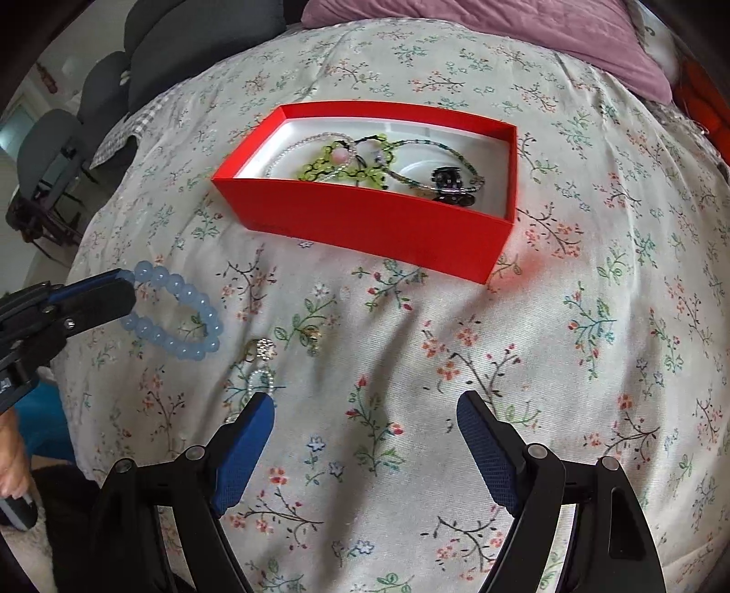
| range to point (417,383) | 0.14 m |
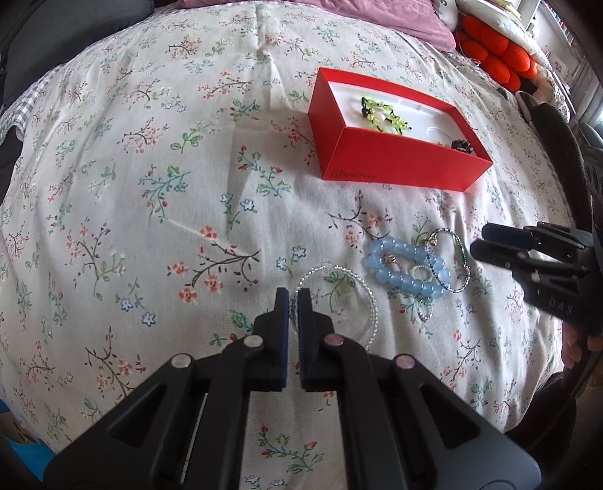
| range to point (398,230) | 0.17 m |
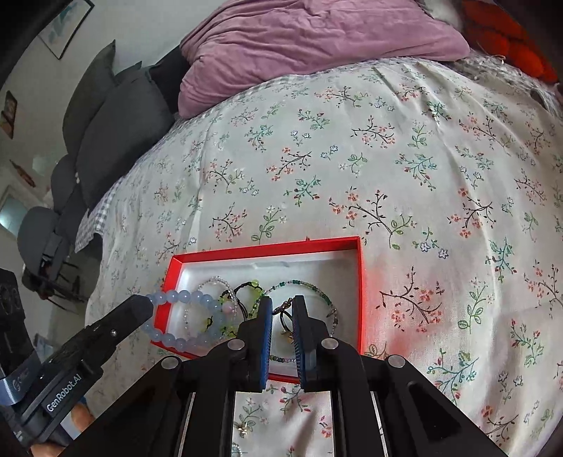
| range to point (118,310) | 0.11 m |
